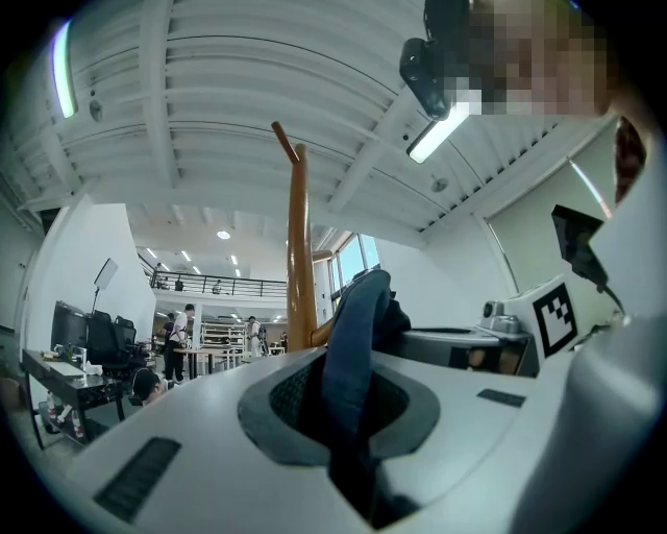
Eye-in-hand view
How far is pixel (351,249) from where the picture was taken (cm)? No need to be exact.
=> 552 cm.
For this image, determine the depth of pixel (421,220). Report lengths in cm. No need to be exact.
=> 249 cm.
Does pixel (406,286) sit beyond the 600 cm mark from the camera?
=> No.
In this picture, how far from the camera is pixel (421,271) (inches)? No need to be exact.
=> 115 in.
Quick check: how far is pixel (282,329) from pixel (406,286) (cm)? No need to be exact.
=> 605 cm.
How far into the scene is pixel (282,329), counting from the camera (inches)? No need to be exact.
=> 276 in.
